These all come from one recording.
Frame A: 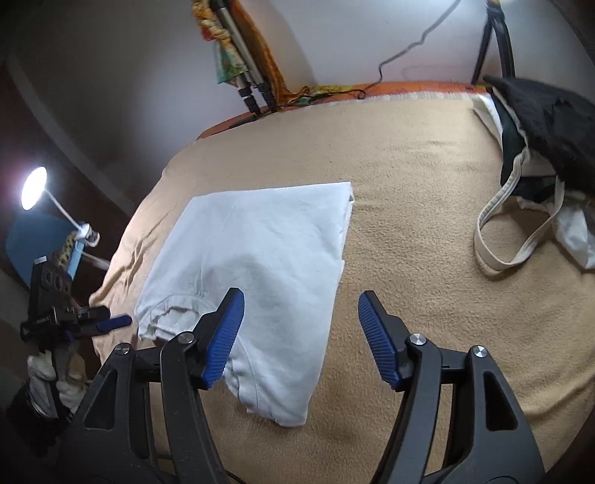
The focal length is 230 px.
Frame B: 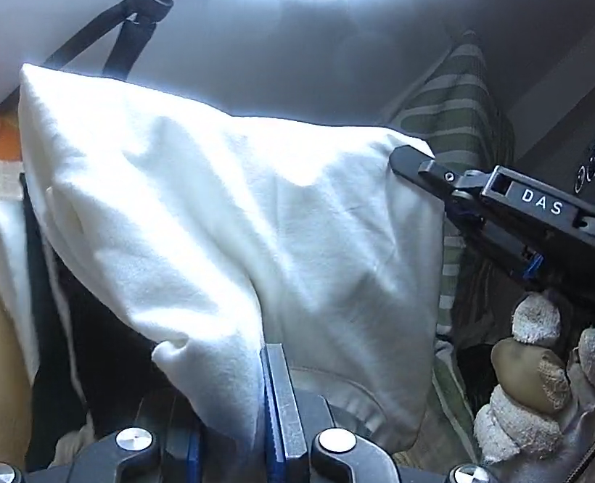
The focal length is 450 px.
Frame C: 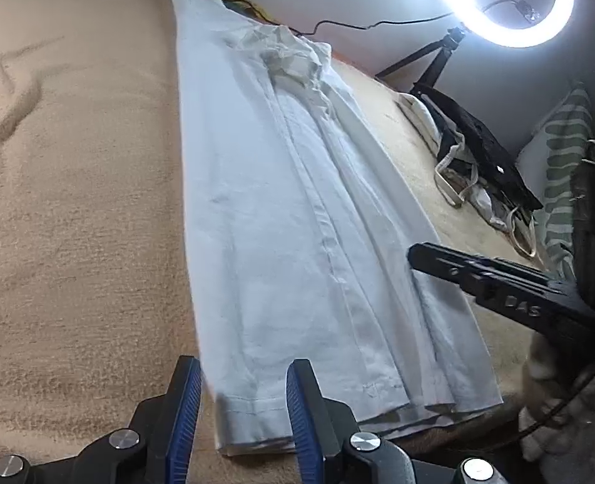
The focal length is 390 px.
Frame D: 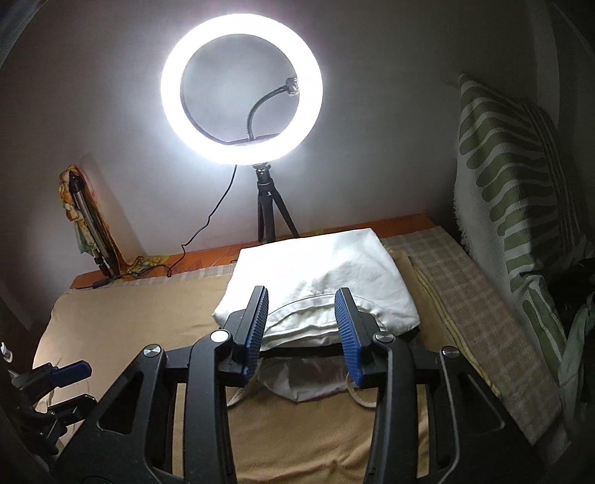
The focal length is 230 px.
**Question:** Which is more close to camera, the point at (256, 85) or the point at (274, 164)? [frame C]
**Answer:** The point at (274, 164), it seems.

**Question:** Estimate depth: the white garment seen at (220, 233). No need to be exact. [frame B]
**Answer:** Approximately 0.16 meters.

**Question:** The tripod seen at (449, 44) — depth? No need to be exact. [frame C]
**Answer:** It's roughly 0.65 meters from the lens.

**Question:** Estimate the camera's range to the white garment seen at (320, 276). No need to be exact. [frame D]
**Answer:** Roughly 0.31 meters from the viewpoint.

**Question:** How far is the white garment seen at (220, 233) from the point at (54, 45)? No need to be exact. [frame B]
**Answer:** Roughly 0.28 meters.

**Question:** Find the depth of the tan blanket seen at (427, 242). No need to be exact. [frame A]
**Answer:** Looks like 0.18 meters.

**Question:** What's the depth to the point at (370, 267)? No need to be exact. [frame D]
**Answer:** 0.31 meters.

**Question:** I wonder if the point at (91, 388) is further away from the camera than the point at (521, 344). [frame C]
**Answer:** No.

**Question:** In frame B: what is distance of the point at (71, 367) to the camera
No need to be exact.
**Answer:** Approximately 0.18 meters.

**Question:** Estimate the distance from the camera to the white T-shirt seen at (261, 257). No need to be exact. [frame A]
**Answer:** It's 0.21 meters away.

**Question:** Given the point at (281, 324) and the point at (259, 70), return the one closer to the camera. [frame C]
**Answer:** Closer: the point at (281, 324)

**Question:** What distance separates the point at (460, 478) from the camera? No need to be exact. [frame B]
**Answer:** Its depth is about 0.07 meters.

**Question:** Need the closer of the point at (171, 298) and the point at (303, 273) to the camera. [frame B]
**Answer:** It's the point at (171, 298).

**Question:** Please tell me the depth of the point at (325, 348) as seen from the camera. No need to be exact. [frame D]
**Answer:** The camera is 0.26 meters from the point at (325, 348).

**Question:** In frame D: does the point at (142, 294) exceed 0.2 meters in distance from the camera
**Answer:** Yes.

